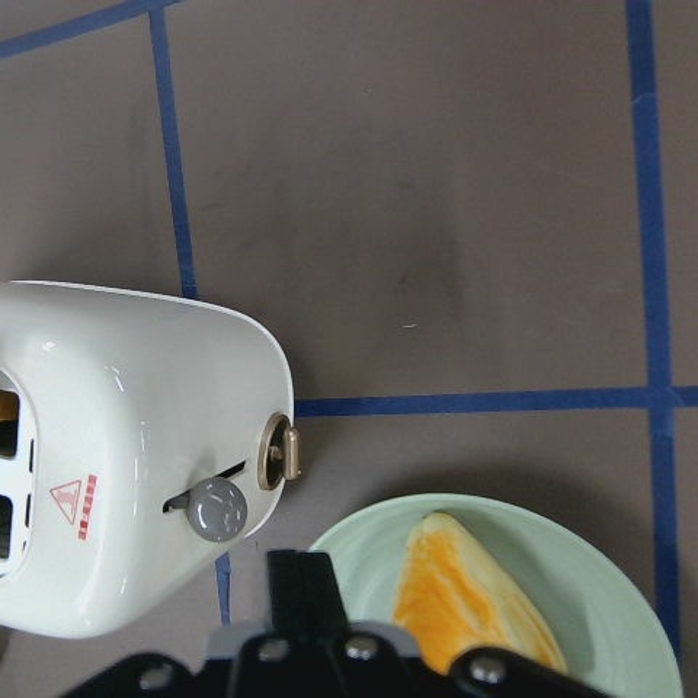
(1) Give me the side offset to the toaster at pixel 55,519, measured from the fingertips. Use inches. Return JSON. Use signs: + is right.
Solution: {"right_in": -3}
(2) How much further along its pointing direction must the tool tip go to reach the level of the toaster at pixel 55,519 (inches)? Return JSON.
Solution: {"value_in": 3}
